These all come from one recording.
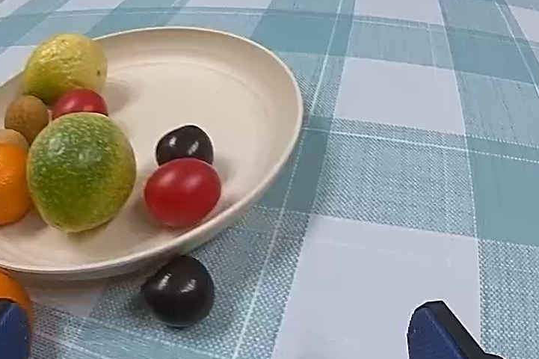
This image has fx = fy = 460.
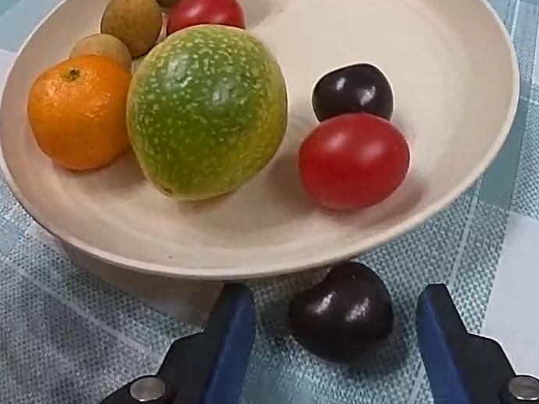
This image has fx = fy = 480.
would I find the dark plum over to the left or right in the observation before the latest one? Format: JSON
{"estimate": "left"}
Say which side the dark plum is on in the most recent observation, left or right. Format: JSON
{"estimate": "right"}
